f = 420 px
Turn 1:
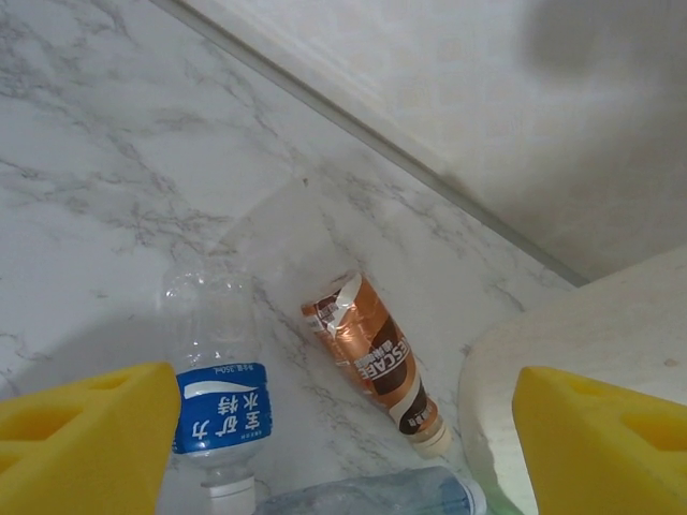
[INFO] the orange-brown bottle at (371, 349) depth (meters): 0.314
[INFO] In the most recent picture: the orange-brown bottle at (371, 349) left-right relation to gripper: right
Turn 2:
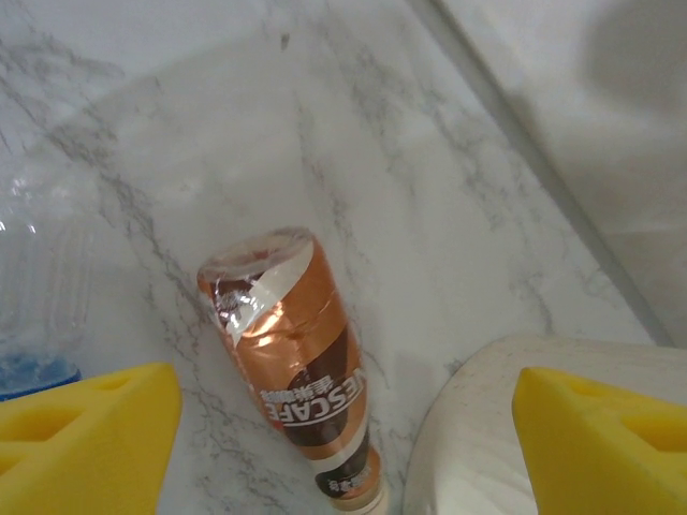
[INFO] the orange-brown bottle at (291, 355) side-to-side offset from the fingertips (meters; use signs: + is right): -0.023
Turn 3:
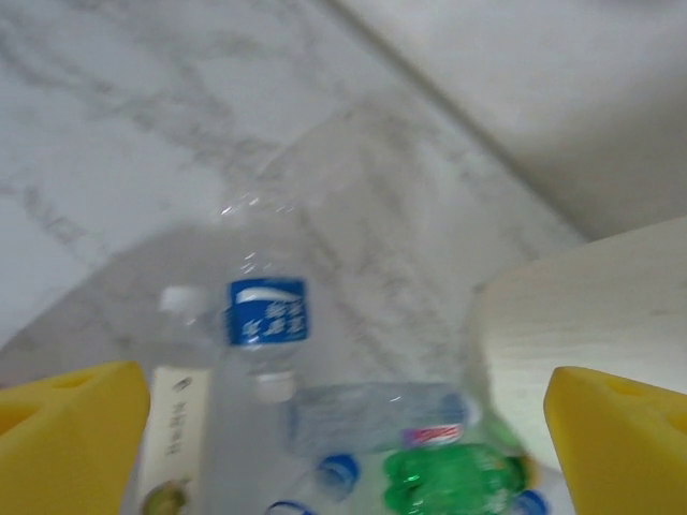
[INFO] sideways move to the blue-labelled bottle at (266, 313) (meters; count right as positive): -0.056
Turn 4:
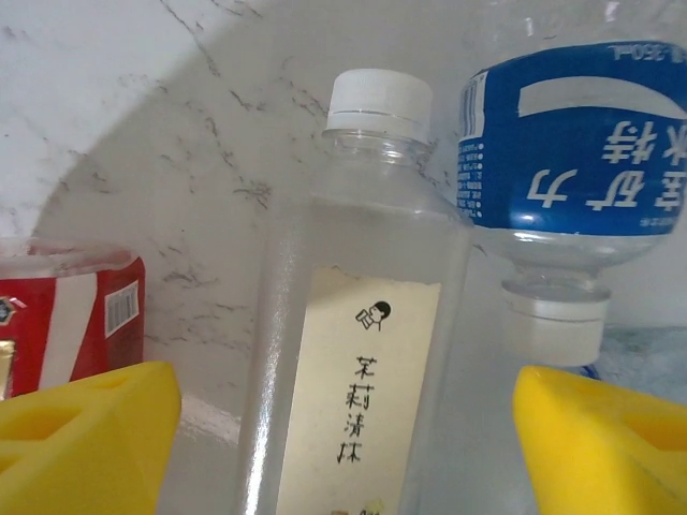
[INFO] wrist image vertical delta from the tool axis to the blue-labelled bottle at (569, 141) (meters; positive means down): -0.046
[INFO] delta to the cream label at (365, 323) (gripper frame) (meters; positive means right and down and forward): (0.005, -0.006, 0.015)
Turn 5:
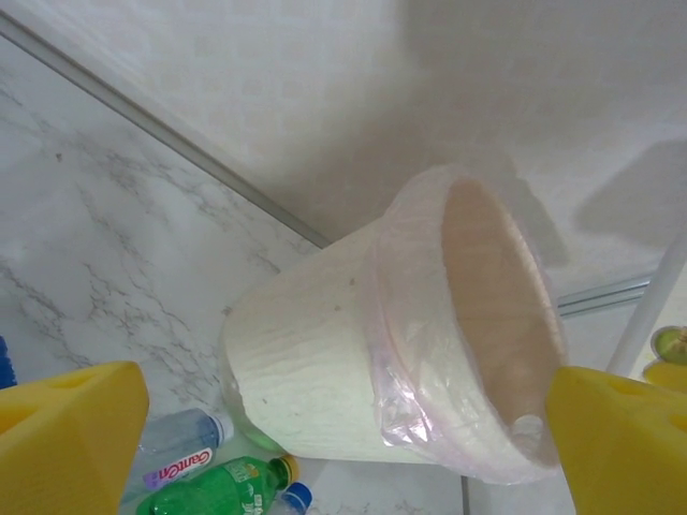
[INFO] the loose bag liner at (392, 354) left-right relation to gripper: right
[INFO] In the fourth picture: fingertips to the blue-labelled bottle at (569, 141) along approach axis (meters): 0.038
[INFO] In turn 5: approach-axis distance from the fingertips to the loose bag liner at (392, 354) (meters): 0.154
